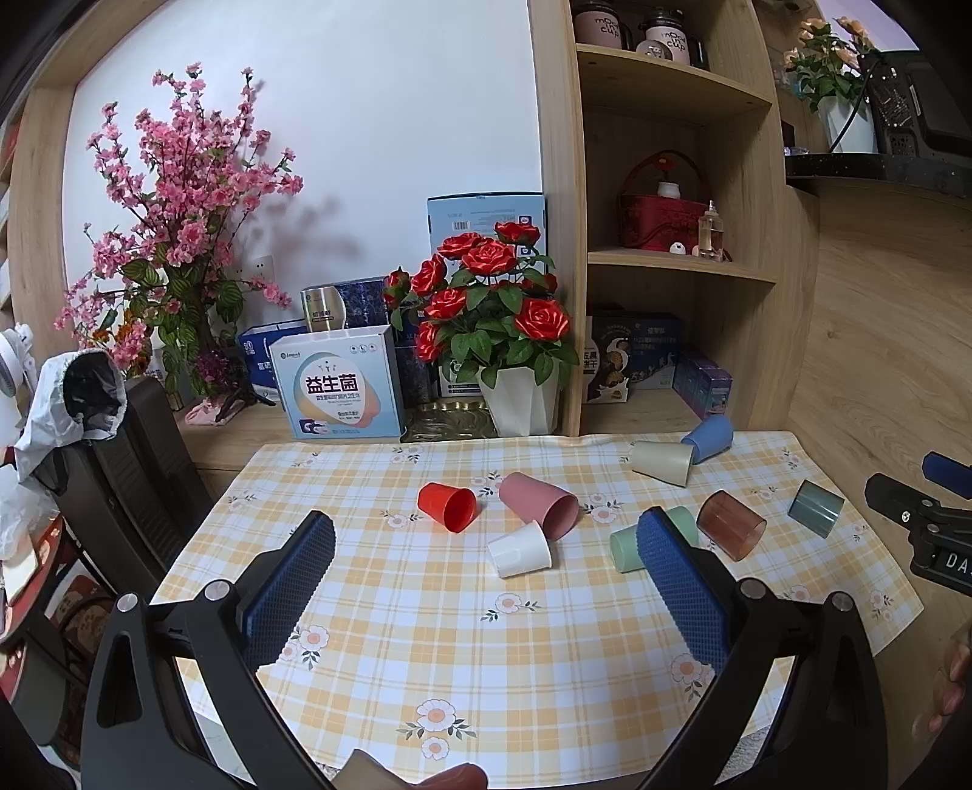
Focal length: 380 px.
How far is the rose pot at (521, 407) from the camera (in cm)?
70.0
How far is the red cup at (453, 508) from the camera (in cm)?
55.7
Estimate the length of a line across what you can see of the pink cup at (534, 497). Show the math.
Physical size ≈ 11.8 cm
Edge pixels: (506, 477), (572, 525)
Size in pixels = √((572 - 506)² + (525 - 477)²) = 82 px
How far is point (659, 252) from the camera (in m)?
0.65
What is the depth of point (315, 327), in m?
0.80
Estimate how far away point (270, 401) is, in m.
0.99
